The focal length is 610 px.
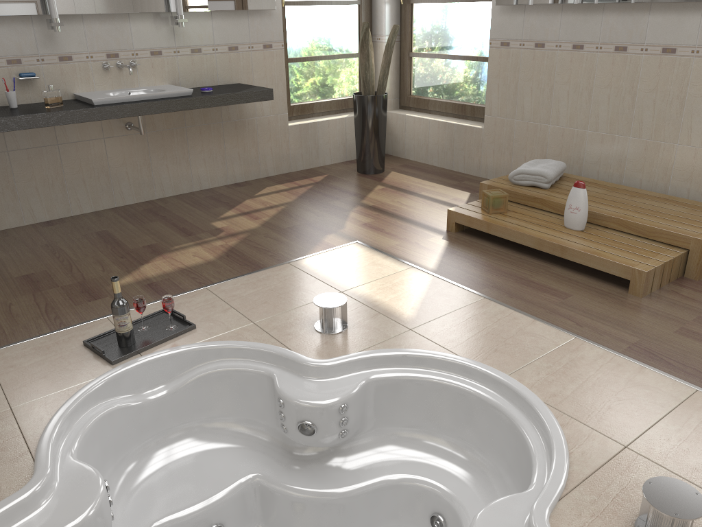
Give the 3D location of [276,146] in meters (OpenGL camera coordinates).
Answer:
(-0.62, 0.98, -5.11)

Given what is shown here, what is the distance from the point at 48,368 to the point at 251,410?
828 millimetres

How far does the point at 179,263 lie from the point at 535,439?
2.17 m

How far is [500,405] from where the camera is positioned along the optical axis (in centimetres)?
224

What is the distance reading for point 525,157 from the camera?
4603 mm

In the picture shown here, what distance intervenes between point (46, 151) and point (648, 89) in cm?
388

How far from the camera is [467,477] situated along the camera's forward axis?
236 cm

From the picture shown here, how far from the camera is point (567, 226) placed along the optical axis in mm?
3415

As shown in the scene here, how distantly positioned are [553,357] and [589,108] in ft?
7.62

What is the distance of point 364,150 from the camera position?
507cm

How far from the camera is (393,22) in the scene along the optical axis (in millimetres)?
5481

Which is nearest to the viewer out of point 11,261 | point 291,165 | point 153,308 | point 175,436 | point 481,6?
point 175,436

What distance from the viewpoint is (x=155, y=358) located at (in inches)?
97.1

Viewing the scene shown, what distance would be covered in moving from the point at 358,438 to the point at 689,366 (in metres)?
1.33

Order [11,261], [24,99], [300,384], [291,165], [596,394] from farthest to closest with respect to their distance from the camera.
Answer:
[291,165]
[24,99]
[11,261]
[300,384]
[596,394]

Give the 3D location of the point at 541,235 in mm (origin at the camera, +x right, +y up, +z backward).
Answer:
(1040, 152, -3324)

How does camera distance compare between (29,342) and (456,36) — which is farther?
(456,36)

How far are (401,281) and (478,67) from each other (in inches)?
103

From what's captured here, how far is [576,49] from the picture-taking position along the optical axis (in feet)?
13.3

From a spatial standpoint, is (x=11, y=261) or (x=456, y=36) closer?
(x=11, y=261)

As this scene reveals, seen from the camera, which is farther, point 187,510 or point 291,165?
point 291,165

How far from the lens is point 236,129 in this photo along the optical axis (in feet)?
15.9

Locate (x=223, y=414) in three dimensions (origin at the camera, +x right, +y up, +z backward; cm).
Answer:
(-54, -64, -260)
